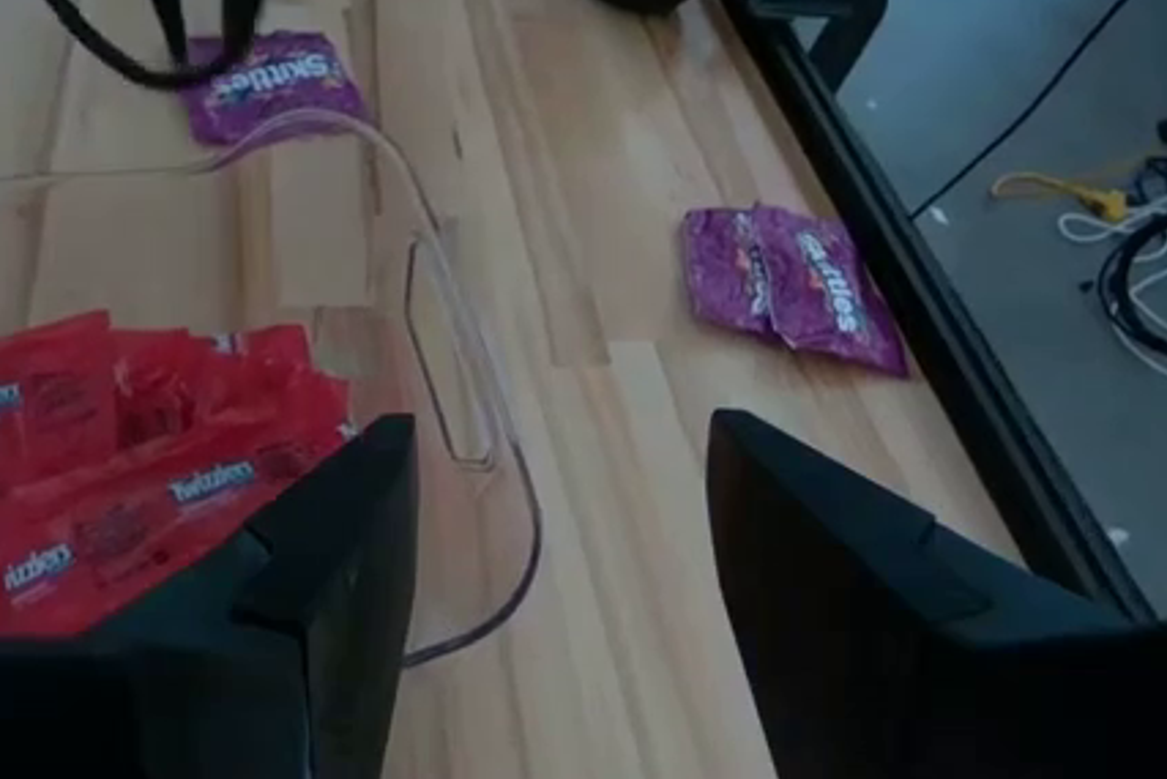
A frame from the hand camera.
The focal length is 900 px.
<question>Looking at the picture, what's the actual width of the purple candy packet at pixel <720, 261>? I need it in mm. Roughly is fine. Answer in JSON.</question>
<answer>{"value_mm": 37}</answer>
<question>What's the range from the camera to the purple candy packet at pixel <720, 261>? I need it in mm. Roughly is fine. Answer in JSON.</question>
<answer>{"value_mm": 417}</answer>
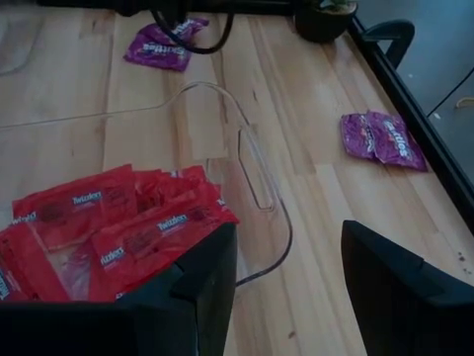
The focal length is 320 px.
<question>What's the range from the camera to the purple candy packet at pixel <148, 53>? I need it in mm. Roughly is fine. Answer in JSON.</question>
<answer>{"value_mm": 441}</answer>
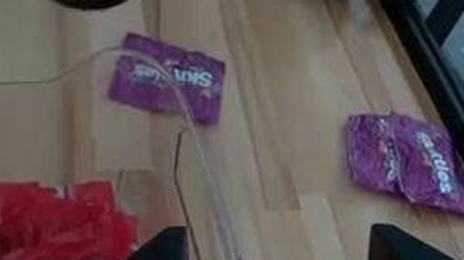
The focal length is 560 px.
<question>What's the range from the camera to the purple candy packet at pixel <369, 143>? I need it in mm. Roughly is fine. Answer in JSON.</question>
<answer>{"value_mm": 424}</answer>
